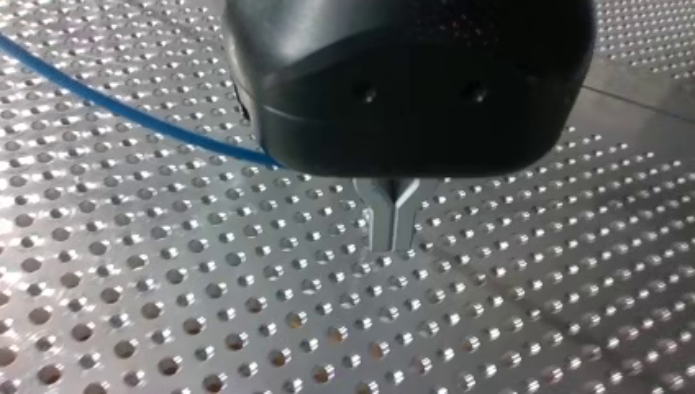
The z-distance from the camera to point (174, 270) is 9.5 inches.
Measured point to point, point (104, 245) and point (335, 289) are 4.5 inches apart.
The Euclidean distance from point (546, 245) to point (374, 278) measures 4.3 inches.
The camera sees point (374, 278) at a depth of 10.1 inches.
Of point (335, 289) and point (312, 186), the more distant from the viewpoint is point (312, 186).
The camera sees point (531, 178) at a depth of 13.0 inches.
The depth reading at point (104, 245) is 9.6 inches.
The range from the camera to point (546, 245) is 11.4 inches.
